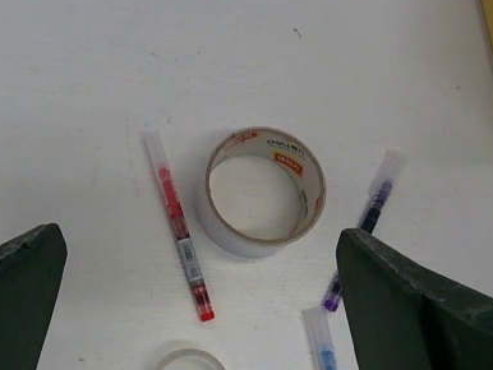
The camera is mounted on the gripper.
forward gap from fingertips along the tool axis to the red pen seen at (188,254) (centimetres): 10.1
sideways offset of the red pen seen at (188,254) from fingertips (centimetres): left: 1.5
